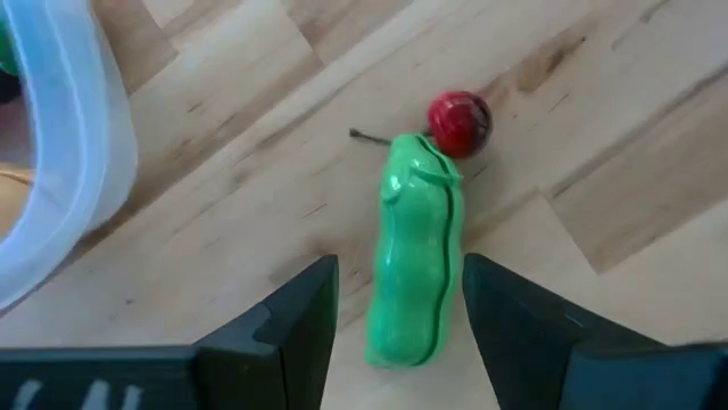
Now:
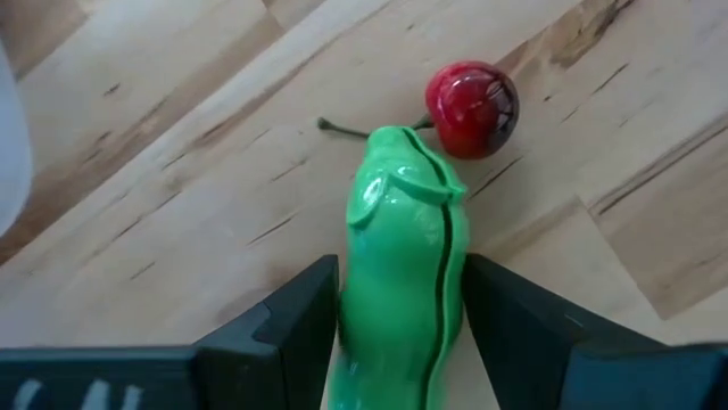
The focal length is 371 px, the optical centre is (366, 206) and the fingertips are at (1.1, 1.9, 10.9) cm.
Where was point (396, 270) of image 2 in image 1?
[415, 233]
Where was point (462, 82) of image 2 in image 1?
[453, 106]
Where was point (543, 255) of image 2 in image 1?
[513, 229]
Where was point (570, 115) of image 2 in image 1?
[531, 128]
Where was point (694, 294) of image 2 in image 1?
[619, 255]
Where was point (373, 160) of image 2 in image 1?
[397, 157]
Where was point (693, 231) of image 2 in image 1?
[618, 210]
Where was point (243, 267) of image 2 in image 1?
[294, 238]
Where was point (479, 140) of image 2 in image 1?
[465, 145]
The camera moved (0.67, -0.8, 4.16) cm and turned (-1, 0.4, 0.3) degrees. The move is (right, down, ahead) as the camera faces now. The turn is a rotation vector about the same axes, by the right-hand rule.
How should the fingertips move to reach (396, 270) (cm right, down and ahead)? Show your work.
In image 1: (415, 233)
Lens distortion: small
Corrected for the turn = (415, 233) rotated by (1, -0.4, -0.3) degrees = (412, 226)
Parallax in y = 226 - 270 = -44 px
Pixels from centre = 226 - 206 = 20 px
Depth = (focal length * move down - pixels from centre * move ahead) / parallax = (371 * (-0.8) - 20 * 4.16) / (-44) = (-296.8 - 83.2) / (-44) = -380 / (-44) = 8.6 cm
Right of the camera = (x - centre x) * depth / focal length = (396 - 366) * 8.6 / 371 = 0.7 cm
Down from the camera = (y - centre y) * depth / focal length = (270 - 206) * 8.6 / 371 = 1.5 cm
From the fingertips = (right, down, depth) - fingertips = (0.7, 1.5, 8.6) - (1.1, 1.9, 10.9) = (-0.4, -0.4, -2.3) cm
Between the fingers? maybe
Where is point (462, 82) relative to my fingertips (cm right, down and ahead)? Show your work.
In image 1: (453, 106)
Lens distortion: small
Corrected for the turn = (453, 106) rotated by (1, -0.4, -0.3) degrees = (450, 99)
Parallax in y = 99 - 82 = 17 px
Pixels from centre = 99 - 206 = -107 px
Depth = (focal length * move down - pixels from centre * move ahead) / parallax = (371 * (-0.8) - (-107) * 4.16) / 17 = (-296.8 - (-445.12)) / 17 = 148.32 / 17 = 8.7 cm
Right of the camera = (x - centre x) * depth / focal length = (462 - 366) * 8.7 / 371 = 2.3 cm
Down from the camera = (y - centre y) * depth / focal length = (82 - 206) * 8.7 / 371 = -2.9 cm
From the fingertips = (right, down, depth) - fingertips = (2.3, -2.9, 8.7) - (1.1, 1.9, 10.9) = (1.2, -4.8, -2.2) cm
Between the fingers? no
